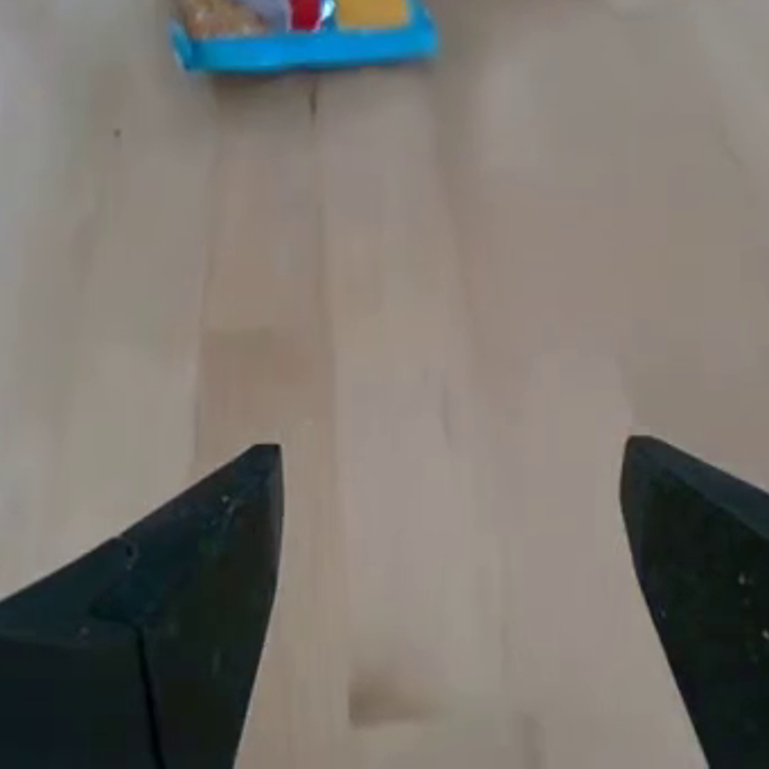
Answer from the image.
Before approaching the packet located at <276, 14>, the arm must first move 0.055 m to the left and 0.086 m up.
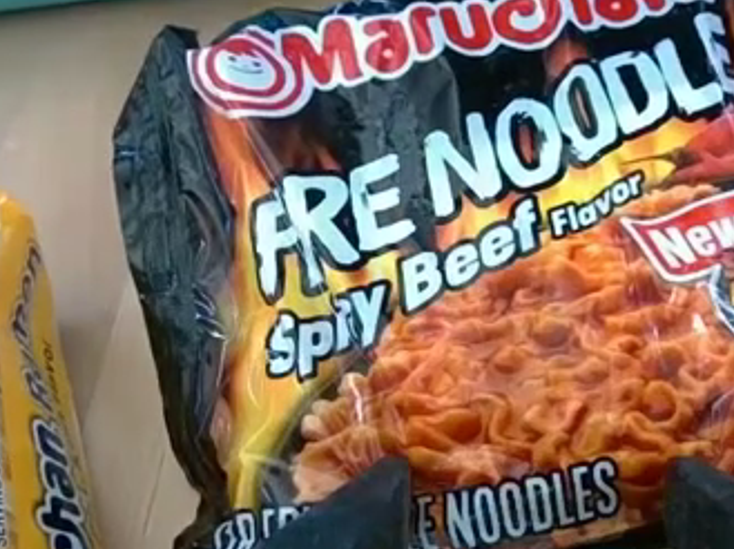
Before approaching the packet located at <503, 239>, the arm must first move 0.004 m to the left and 0.032 m up.
